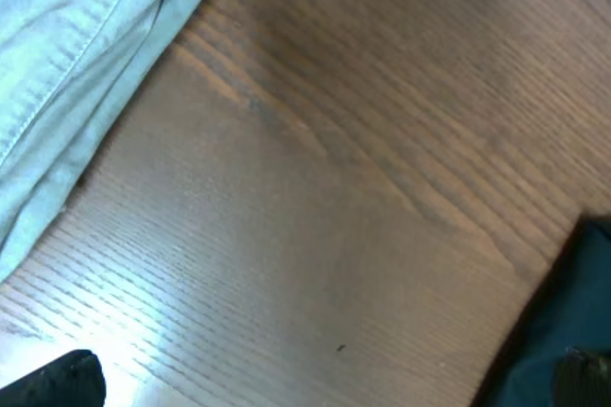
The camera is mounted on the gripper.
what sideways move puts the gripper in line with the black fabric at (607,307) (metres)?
It's 0.207m right.
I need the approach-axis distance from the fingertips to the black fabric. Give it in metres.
The black fabric: 0.216m.
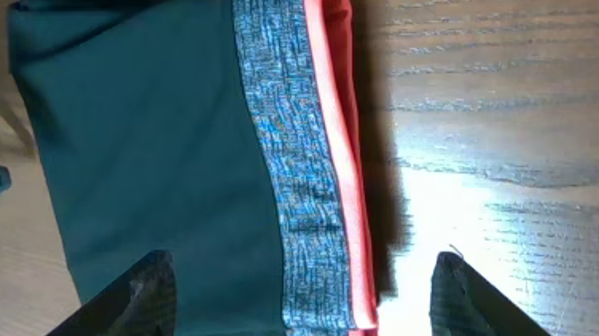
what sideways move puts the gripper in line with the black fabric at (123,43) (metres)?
It's 0.096m left.
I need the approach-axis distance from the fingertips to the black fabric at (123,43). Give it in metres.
The black fabric at (123,43): 0.188m.
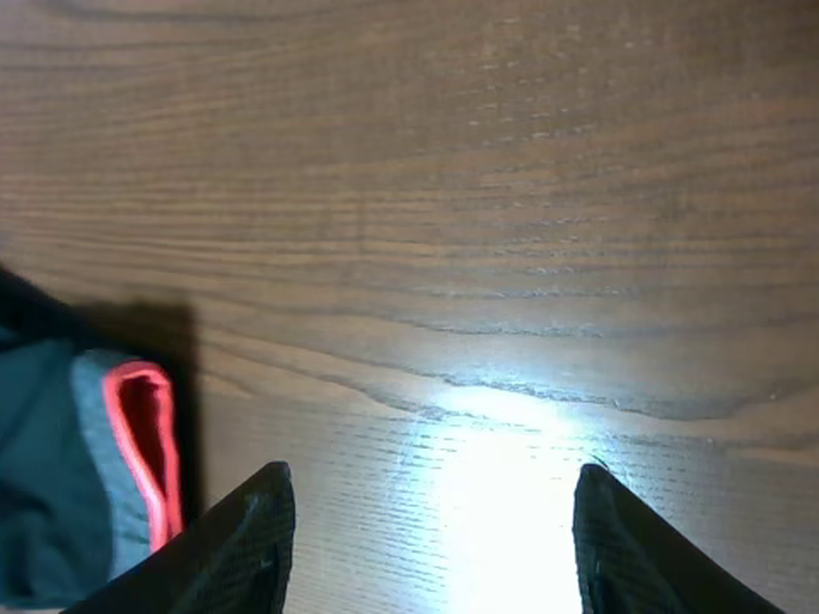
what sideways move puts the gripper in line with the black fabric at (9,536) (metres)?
It's 0.296m left.
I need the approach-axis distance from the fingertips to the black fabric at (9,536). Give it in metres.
The black fabric at (9,536): 0.205m.
